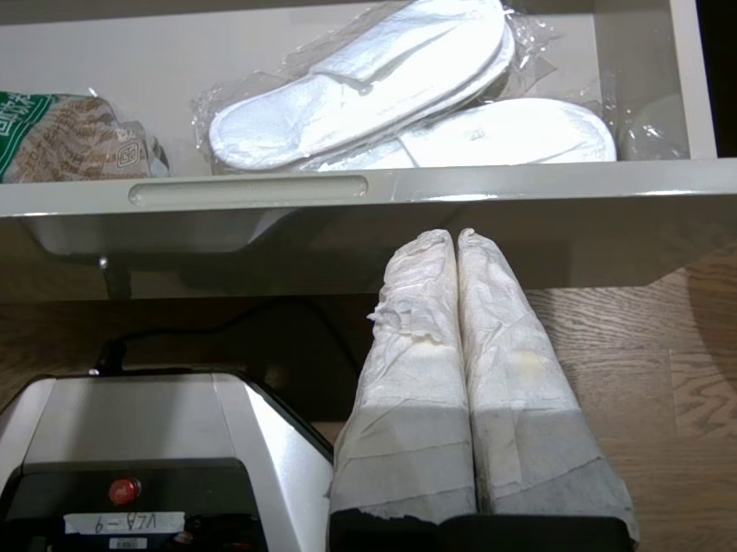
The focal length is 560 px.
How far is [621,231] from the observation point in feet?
1.022

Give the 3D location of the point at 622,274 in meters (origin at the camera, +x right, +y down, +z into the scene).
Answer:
(0.188, -0.001, 0.397)

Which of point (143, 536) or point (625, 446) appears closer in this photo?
point (143, 536)

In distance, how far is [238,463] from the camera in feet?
1.943

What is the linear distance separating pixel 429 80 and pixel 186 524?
0.503m

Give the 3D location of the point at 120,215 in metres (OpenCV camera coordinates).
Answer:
(-0.129, -0.032, 0.301)

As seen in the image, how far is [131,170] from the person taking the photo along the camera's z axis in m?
0.441

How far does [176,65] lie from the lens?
0.545 meters

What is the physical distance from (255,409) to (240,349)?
28.2 centimetres

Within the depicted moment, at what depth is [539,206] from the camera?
280mm

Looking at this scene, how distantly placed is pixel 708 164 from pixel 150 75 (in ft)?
1.602

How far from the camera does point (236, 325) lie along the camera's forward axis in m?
0.884

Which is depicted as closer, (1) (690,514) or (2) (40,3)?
(2) (40,3)

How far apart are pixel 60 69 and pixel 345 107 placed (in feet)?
0.983

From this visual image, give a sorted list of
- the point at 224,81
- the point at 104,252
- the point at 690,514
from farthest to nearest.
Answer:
the point at 690,514 → the point at 224,81 → the point at 104,252

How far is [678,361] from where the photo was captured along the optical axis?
782mm

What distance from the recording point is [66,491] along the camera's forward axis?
24.18 inches

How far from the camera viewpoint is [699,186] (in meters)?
0.264

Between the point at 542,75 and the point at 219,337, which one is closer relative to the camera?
the point at 542,75

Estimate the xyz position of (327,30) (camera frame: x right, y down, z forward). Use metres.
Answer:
(-0.037, -0.233, 0.534)

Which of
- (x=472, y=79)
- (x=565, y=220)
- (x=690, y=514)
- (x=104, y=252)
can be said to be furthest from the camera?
(x=690, y=514)

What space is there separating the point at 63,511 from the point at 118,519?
2.51 inches

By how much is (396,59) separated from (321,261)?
0.204m
